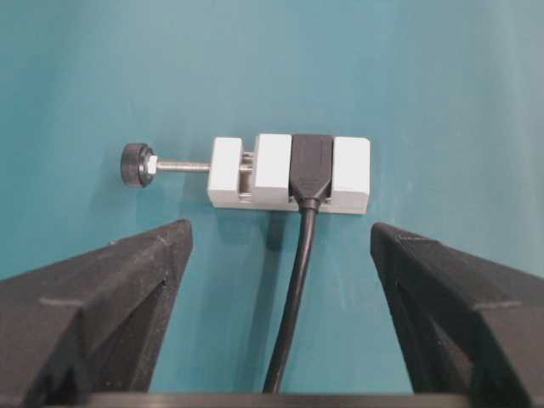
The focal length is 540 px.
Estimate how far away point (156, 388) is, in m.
0.201
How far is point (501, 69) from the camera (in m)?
0.251
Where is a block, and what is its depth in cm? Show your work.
Pixel: (348, 170)
Opposite edges: (345, 212), (356, 137)
Apparent size = sqrt((356 - 345)^2 + (212 - 137)^2) = 76 px
Physical size ≈ 3.0 cm
Distance from the camera = focal length * physical size / apparent size = 540 * 3.0 / 76 = 21.3 cm
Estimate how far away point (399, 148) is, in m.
0.237
